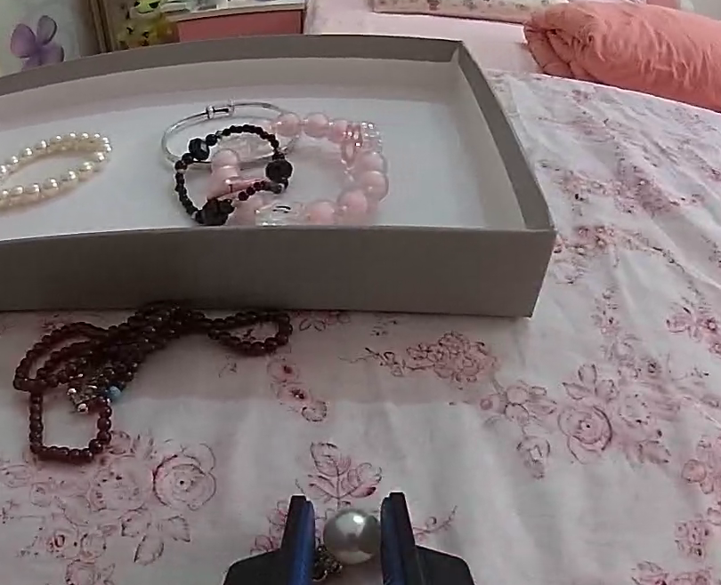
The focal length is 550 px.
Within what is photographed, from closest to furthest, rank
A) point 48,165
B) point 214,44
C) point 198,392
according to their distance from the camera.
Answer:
point 198,392 < point 48,165 < point 214,44

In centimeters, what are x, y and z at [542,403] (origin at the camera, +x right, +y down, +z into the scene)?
(5.3, 3.1, 15.0)

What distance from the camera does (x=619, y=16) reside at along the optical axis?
100.9cm

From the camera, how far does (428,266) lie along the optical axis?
0.16m

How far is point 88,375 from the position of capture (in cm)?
15.1

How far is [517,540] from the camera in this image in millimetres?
119

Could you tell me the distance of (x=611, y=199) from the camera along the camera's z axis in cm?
23.8

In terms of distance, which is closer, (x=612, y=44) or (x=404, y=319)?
(x=404, y=319)

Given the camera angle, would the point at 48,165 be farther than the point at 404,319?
Yes

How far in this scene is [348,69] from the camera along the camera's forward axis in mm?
313

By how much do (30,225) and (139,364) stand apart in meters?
0.12

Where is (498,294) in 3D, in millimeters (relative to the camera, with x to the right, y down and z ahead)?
(43, 0, 167)

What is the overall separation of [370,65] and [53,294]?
0.23 m

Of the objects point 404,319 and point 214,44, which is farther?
point 214,44

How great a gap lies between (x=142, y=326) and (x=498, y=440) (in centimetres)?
11.1

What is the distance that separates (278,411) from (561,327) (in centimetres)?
9.6

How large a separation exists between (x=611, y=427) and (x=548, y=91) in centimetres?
27.1

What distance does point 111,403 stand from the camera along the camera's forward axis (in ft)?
0.48

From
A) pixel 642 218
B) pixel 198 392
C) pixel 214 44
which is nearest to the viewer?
pixel 198 392

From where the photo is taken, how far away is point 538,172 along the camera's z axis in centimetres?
25.2

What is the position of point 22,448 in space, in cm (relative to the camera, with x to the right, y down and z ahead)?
(-9.9, 4.2, 13.4)

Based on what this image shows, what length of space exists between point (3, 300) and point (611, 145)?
1.008ft

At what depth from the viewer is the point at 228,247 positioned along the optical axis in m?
0.15
